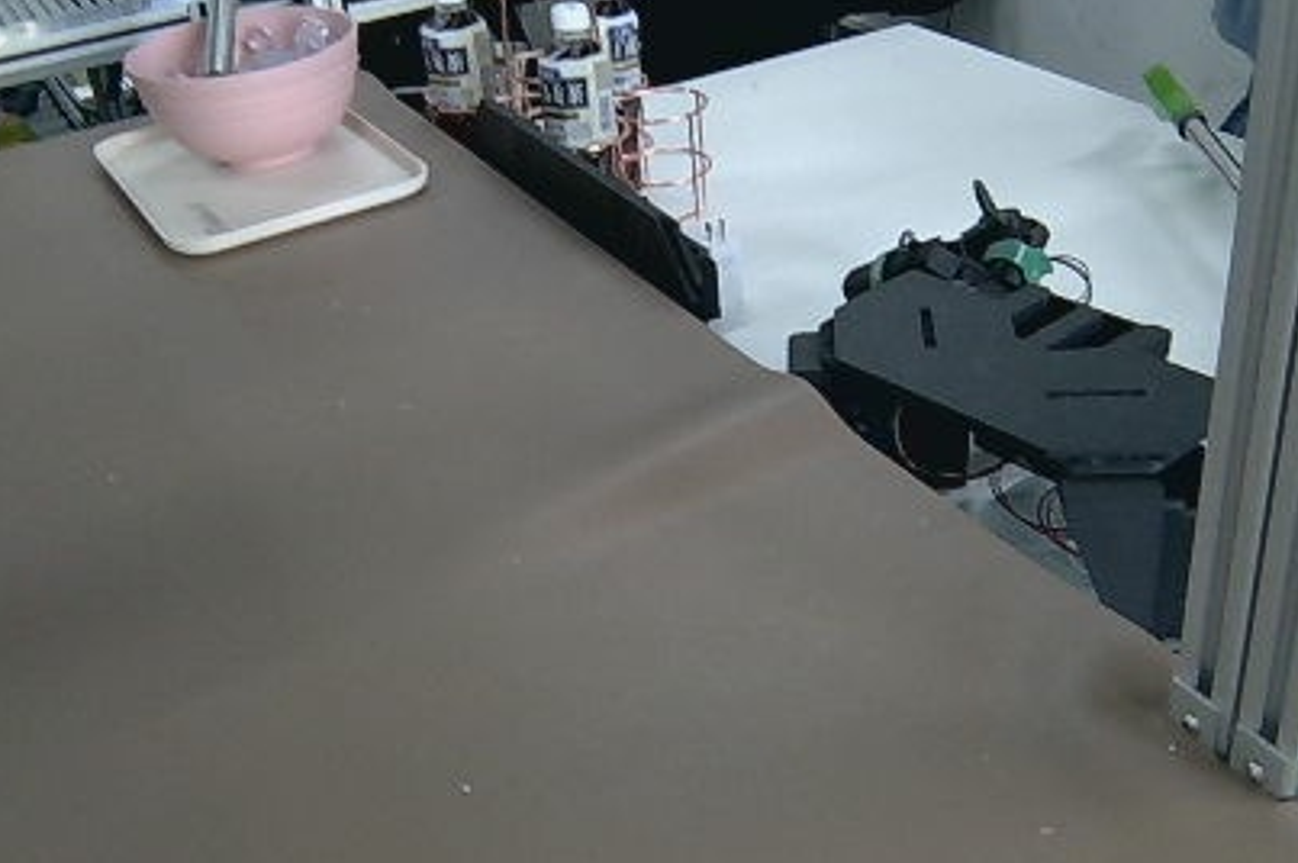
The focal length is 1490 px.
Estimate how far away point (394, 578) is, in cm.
77.1
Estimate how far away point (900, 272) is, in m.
1.030
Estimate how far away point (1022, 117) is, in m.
1.515
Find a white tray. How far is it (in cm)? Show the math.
Position in the image: (207, 210)
Endpoints: (126, 193), (425, 174)
Size in pixels = sqrt((425 - 126)^2 + (193 - 174)^2) = 300 px
Actual size: about 26.2 cm
Distance from the camera = focal length * actual size / size in pixels = 1490 * 26.2 / 300 = 130.1 cm
